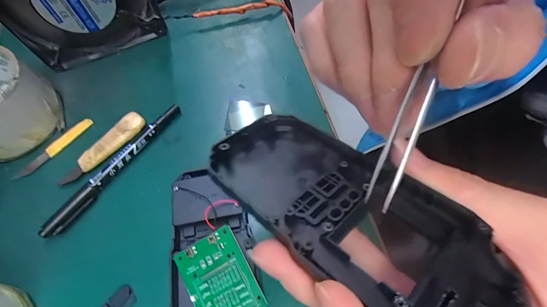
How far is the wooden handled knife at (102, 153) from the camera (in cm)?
24.3
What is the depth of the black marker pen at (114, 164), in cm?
23.8
